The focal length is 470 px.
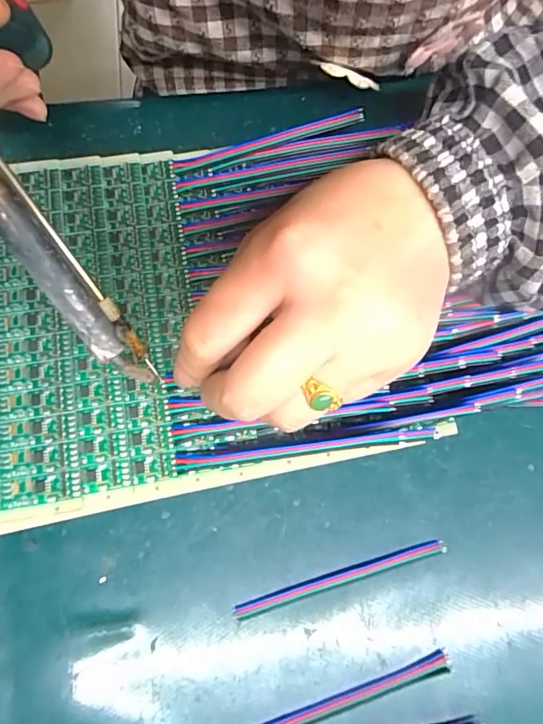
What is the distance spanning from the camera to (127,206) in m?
0.23

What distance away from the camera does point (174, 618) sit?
0.21 m

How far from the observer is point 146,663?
207 mm

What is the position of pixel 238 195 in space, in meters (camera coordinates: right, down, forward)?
(-0.017, -0.086, 0.235)

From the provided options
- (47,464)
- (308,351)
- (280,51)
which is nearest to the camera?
(308,351)

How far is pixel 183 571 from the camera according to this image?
215mm

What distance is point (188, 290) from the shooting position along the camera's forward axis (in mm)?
221

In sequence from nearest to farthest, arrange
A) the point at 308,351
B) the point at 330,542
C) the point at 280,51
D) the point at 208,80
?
the point at 308,351 → the point at 330,542 → the point at 280,51 → the point at 208,80

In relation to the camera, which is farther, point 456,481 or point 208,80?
point 208,80

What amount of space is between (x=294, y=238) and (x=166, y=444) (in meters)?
0.11

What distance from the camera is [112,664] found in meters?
0.21

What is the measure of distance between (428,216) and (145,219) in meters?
0.13

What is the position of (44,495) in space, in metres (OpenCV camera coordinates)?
(-0.094, 0.055, 0.194)

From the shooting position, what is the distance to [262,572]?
8.49 inches

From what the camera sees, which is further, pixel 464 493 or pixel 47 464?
pixel 464 493

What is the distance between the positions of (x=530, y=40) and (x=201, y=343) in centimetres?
15.5

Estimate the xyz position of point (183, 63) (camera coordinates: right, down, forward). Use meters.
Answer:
(-0.057, -0.191, 0.288)

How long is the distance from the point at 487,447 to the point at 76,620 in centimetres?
20.4

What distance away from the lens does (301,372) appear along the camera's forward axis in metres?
0.15

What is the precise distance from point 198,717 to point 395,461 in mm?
138

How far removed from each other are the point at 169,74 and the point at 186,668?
1.081 feet

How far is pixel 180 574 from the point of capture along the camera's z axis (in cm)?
21.5

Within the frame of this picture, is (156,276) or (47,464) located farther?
(156,276)
